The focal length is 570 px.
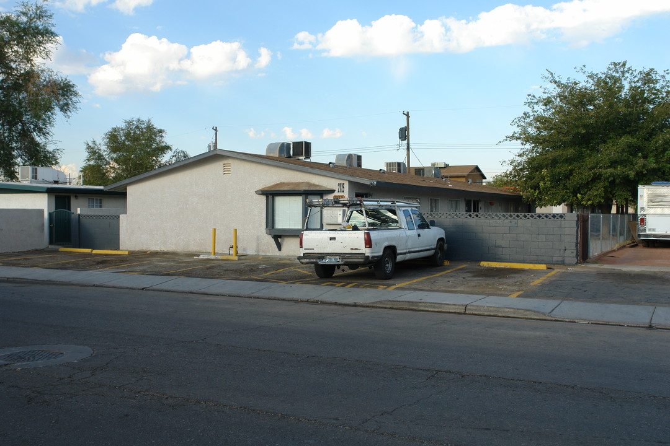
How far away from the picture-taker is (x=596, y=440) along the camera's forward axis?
4.55 meters

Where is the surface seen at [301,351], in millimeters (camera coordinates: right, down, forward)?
(-447, 1701, 7566)

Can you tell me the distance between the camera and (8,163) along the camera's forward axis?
32.1 m

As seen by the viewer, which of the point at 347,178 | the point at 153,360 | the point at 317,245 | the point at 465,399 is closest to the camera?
the point at 465,399

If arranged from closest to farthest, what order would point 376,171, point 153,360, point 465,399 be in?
point 465,399 < point 153,360 < point 376,171

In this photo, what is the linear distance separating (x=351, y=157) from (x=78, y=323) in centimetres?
1987

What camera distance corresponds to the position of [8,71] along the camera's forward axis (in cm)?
3100

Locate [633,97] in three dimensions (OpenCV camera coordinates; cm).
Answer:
(1606, -677, 3086)

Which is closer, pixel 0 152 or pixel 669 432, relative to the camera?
pixel 669 432

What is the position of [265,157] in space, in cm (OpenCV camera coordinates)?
(-271, -256, 2220)

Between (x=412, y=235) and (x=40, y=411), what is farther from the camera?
(x=412, y=235)

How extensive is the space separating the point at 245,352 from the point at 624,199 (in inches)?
1120

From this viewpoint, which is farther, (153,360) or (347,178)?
(347,178)

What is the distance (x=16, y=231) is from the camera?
82.0 feet

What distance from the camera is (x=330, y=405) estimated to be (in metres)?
5.39

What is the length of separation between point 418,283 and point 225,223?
10320 mm

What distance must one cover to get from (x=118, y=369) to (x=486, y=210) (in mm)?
30148

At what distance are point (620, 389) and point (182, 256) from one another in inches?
718

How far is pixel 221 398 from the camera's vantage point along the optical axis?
5566 millimetres

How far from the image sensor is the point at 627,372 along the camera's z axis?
6594 mm

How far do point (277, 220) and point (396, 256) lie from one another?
678cm

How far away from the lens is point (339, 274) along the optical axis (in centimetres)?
1659

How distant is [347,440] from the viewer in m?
4.55
